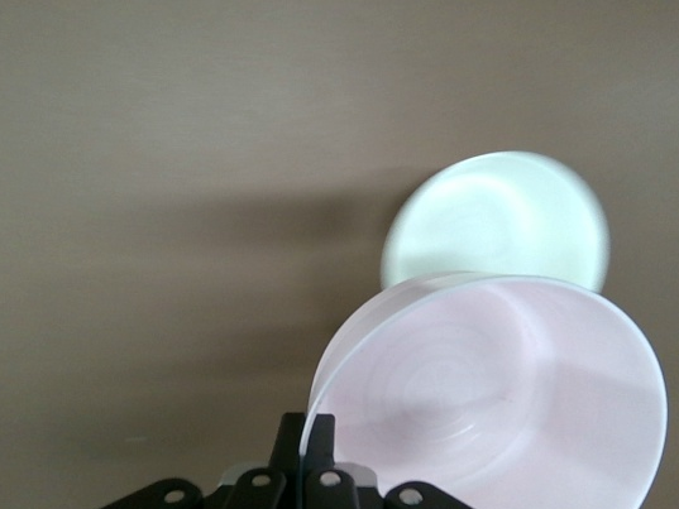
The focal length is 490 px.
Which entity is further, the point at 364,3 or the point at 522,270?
the point at 522,270

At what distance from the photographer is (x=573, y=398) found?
187 millimetres

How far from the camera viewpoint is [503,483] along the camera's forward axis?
7.64 inches

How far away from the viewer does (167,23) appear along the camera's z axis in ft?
0.863

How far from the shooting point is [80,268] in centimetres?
28.5

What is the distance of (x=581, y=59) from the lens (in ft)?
0.952

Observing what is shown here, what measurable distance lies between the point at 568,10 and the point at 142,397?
347mm

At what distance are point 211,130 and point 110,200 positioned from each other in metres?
0.070

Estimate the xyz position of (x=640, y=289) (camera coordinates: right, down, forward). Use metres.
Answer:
(0.201, 0.024, 0.326)

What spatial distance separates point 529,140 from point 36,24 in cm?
28.3

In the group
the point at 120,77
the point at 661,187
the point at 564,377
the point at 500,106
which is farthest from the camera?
the point at 661,187

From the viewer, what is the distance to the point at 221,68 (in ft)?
0.888

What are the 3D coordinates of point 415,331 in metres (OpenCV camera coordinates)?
(0.030, 0.031, 0.194)

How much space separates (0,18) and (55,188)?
0.091 metres

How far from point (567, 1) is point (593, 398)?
22.7 cm

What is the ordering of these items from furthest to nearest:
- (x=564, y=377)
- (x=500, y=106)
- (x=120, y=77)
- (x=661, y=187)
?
(x=661, y=187) > (x=500, y=106) > (x=120, y=77) > (x=564, y=377)

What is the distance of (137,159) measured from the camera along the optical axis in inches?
10.86

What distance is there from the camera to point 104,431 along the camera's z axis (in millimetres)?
308

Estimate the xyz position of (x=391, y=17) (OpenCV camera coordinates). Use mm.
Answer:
(29, -133, 274)

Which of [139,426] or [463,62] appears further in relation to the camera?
[139,426]

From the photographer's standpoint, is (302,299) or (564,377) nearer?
(564,377)

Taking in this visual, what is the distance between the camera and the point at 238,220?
0.289 metres

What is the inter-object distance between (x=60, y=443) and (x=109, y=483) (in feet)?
0.134
